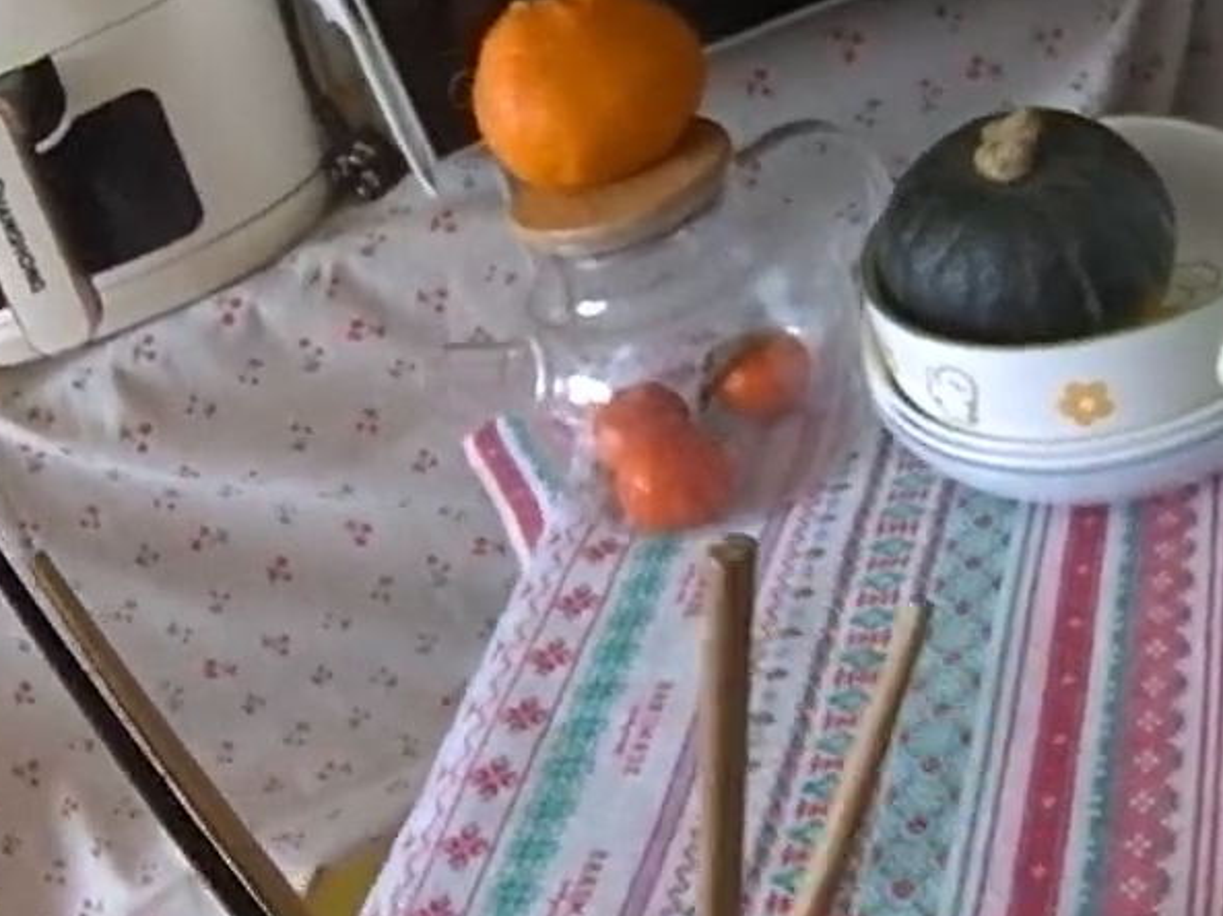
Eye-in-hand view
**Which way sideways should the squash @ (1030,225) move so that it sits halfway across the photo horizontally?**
left

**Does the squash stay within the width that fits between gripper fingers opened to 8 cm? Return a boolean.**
false

